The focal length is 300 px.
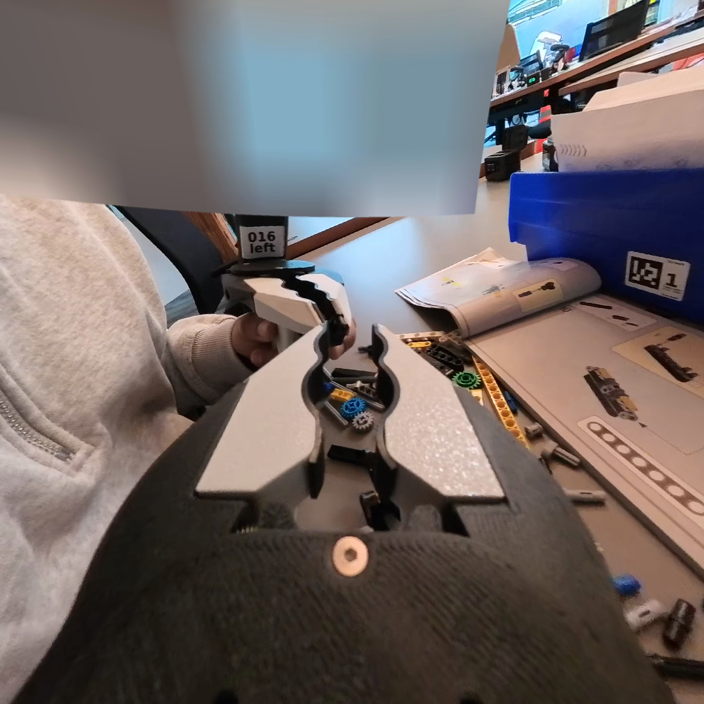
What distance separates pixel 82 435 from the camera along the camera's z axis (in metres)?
0.188

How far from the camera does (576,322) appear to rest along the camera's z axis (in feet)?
0.781

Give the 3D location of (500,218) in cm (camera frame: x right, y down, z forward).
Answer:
(24.9, -22.4, 49.5)

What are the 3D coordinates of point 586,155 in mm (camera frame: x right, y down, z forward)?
(177, -148, 222)

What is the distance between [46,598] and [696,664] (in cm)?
26.7

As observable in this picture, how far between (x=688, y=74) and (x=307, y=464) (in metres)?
0.311

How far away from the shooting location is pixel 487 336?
0.254m

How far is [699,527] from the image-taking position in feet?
0.403

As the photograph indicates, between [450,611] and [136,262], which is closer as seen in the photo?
[450,611]

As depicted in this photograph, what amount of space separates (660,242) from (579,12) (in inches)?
263.29

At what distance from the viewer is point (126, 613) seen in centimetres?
4.4

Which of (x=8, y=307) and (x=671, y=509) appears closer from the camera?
(x=671, y=509)

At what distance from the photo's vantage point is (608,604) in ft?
0.156

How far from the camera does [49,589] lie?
14.7cm

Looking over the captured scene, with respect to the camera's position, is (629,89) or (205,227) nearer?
(629,89)

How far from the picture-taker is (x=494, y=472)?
6.8 centimetres

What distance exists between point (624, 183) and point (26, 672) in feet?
1.368
